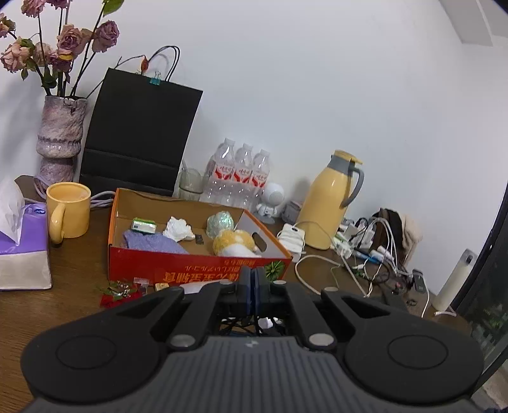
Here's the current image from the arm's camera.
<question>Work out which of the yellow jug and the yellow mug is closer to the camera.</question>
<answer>The yellow mug.</answer>
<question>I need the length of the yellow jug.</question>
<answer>31.6 centimetres.</answer>
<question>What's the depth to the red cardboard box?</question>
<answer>35.5 centimetres.</answer>
